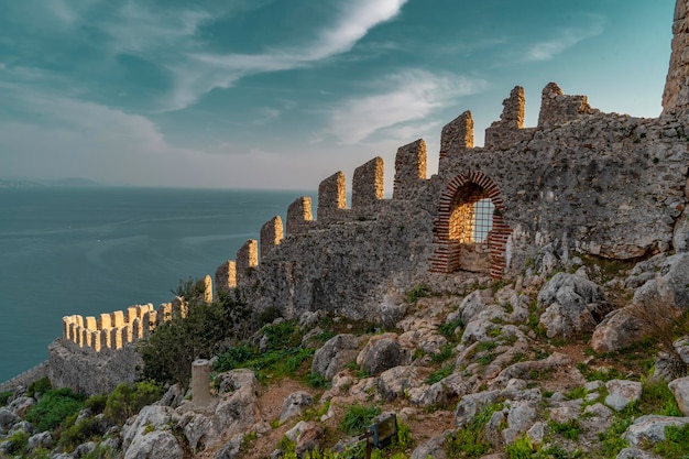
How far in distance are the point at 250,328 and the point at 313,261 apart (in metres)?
4.33

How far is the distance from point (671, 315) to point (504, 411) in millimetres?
3193

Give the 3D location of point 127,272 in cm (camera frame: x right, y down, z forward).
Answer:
(-3725, 736, 7506)

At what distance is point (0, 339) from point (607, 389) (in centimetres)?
5889

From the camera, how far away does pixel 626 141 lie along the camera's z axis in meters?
9.73

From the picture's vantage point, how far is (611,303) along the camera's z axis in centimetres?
850

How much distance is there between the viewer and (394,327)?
12469 mm

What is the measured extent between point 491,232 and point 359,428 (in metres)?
6.50

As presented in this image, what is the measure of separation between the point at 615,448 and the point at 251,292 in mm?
14889

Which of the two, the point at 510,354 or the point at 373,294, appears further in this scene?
the point at 373,294

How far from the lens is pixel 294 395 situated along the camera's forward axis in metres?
9.92

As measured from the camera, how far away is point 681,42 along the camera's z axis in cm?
1016

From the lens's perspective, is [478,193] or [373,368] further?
[478,193]

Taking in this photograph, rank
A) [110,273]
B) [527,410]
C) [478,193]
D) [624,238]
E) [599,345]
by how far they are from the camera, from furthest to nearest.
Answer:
1. [110,273]
2. [478,193]
3. [624,238]
4. [599,345]
5. [527,410]

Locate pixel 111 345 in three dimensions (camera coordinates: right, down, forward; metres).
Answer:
(-13.83, 6.86, 26.02)

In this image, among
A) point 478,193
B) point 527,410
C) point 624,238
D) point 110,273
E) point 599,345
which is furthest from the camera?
point 110,273

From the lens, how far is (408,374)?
8938mm

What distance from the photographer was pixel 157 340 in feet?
50.8

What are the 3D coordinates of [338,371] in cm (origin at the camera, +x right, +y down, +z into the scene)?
(-15, 358, 1104)

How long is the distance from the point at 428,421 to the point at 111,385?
73.3 ft

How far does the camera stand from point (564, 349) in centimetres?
783

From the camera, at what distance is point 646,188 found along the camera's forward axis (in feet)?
31.0

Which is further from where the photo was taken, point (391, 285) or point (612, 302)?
point (391, 285)
